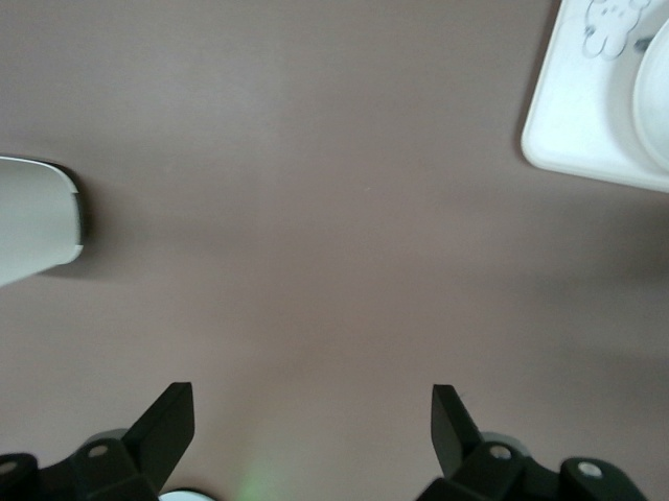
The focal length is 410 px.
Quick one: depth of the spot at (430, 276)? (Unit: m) Estimated at 0.511 m.
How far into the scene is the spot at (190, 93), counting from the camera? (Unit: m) It's about 0.478 m away.
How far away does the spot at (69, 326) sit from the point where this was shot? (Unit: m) Roughly 0.586 m.
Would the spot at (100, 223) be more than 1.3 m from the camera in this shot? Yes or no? no
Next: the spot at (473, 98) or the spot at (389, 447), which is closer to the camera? The spot at (473, 98), it seems.
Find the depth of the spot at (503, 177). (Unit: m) 0.470 m from the camera.
